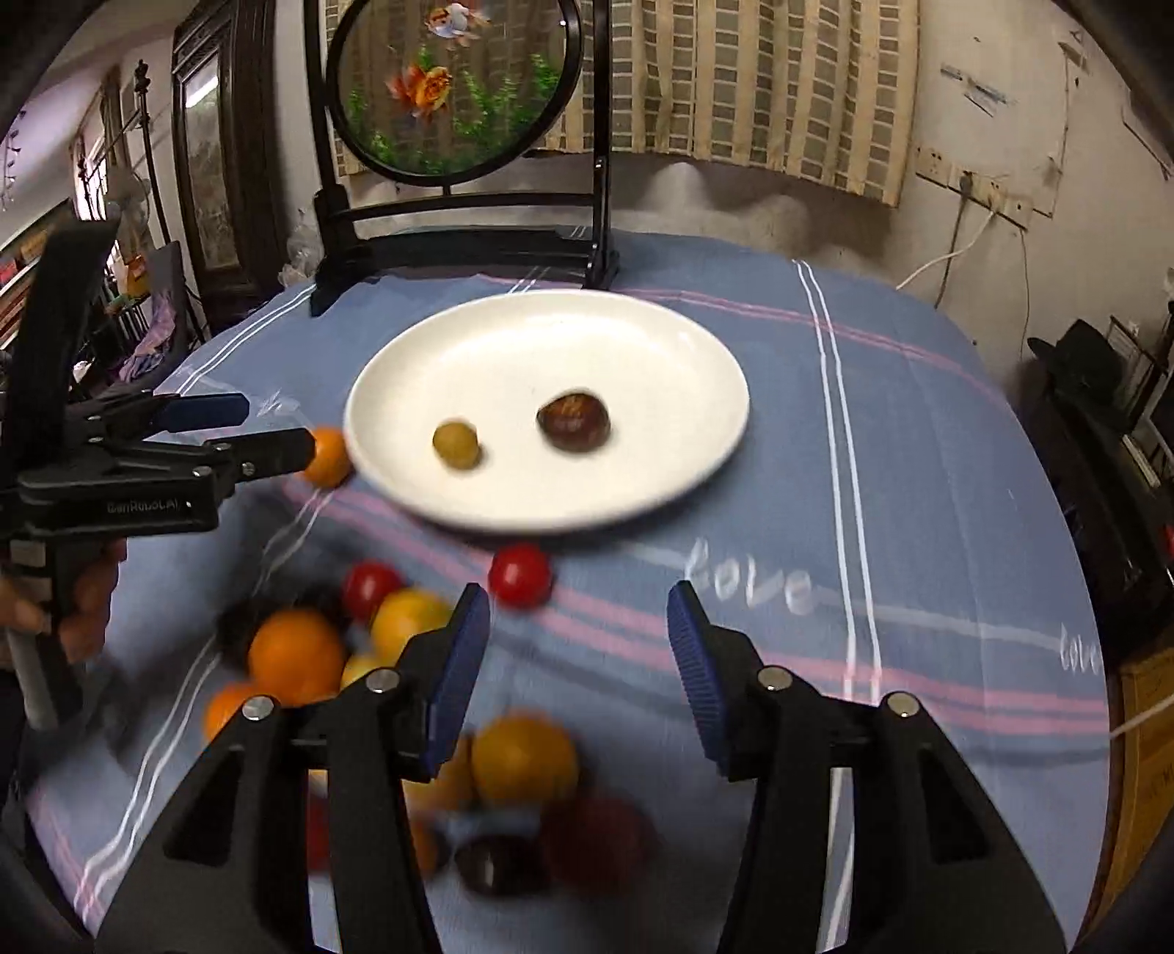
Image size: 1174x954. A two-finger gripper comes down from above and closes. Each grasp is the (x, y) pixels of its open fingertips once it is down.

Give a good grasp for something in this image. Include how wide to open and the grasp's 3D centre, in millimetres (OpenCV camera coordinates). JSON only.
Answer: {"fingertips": [[519, 436], [627, 427]], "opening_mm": 64, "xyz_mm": [-5, -28, 266]}

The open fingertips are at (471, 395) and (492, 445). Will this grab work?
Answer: No

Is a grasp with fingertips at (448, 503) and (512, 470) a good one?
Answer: No

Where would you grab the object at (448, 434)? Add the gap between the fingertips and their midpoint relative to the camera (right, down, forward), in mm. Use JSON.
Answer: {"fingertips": [[422, 470], [497, 444]], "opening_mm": 47, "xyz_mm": [-70, -13, 256]}

